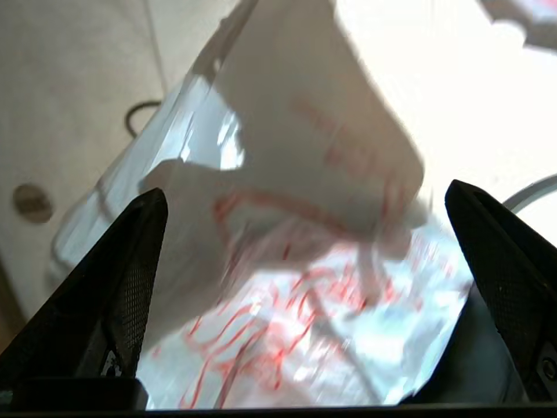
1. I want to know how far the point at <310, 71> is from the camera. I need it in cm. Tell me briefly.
Looks like 41.9 cm.
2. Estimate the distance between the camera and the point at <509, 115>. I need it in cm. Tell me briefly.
It's 42.3 cm away.
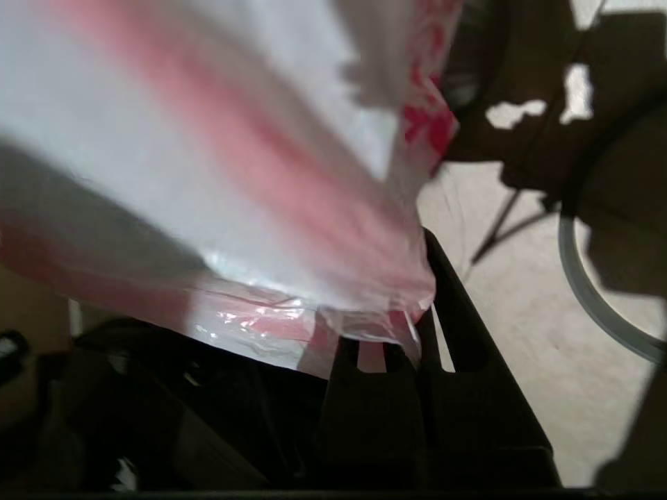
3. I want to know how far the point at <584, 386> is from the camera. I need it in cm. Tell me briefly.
Looks like 43.3 cm.
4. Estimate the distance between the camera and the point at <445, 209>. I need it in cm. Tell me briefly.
It's 45.0 cm away.
